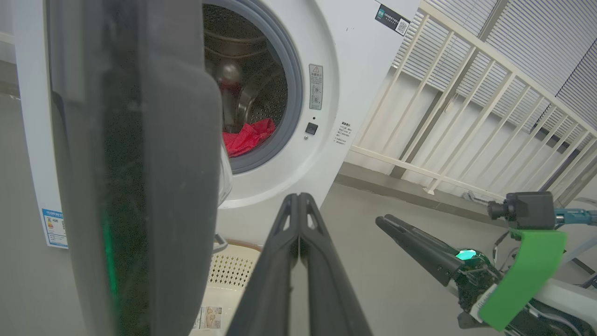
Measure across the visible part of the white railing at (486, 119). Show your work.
Actual size ≈ 73.5 cm
Opposite edges: (452, 184), (515, 66)
Size in the image = sqrt((515 - 452)^2 + (184 - 66)^2) = 134 px
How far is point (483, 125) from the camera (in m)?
1.312
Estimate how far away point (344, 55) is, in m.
0.387
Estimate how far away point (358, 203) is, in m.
1.206
